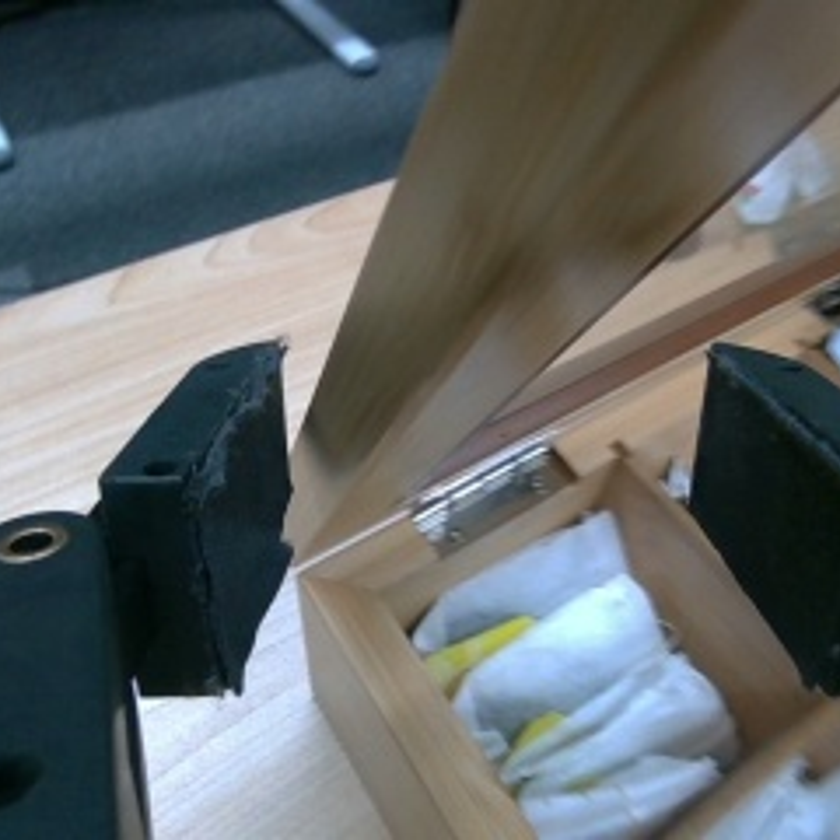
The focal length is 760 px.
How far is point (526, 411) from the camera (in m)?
0.18
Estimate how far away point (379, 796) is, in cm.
18.5
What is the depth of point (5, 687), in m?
0.06
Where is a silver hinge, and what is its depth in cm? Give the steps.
Pixel: (484, 498)
Edge pixels: (475, 469), (505, 521)
Span in the image = √((505 - 475)² + (521 - 469)²) = 60 px
Real span ≈ 1.3 cm
Distance from the camera = focal length · real span / span in the image = 760 · 1.3 / 60 = 16.5 cm
